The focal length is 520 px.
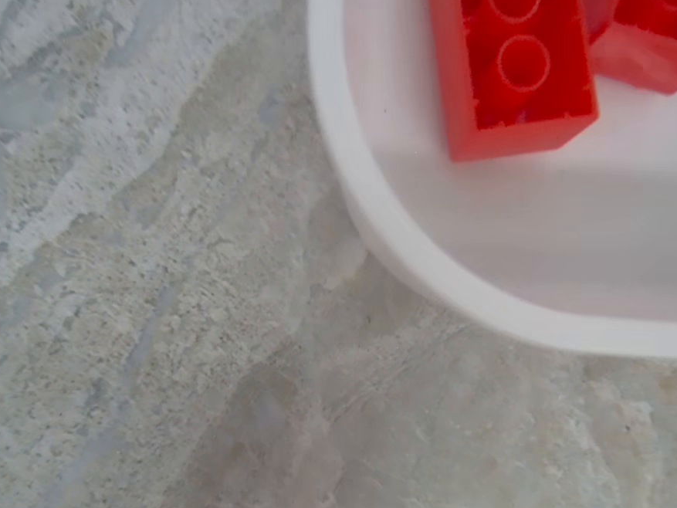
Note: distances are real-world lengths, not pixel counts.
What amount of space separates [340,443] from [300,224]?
0.194ft

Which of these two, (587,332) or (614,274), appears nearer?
(587,332)

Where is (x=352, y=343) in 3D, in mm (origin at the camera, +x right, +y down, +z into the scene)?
(4, 25, 146)

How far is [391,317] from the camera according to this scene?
0.148 m

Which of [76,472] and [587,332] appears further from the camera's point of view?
[76,472]

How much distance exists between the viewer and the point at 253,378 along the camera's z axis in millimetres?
142

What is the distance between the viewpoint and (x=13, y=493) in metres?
0.132

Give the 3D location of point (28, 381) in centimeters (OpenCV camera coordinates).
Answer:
(-8.5, 3.3, 13.7)

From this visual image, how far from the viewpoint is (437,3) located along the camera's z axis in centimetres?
14.7

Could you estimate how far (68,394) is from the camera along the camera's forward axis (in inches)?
5.41

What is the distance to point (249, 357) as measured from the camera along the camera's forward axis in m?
0.143

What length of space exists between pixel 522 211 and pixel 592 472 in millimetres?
73

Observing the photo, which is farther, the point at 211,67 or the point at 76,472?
the point at 211,67

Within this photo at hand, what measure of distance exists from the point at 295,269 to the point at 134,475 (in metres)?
0.070

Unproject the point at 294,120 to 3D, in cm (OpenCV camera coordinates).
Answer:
(-1.3, -3.4, 15.5)

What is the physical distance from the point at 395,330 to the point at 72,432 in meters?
0.094

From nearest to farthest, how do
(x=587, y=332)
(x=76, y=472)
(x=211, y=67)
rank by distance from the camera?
(x=587, y=332) → (x=76, y=472) → (x=211, y=67)

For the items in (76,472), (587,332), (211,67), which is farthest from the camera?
(211,67)

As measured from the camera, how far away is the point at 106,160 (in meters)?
0.149

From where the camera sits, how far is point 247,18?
158 millimetres

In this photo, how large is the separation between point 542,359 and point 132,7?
150 millimetres

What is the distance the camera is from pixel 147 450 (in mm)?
137

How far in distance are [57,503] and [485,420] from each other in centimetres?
12.2
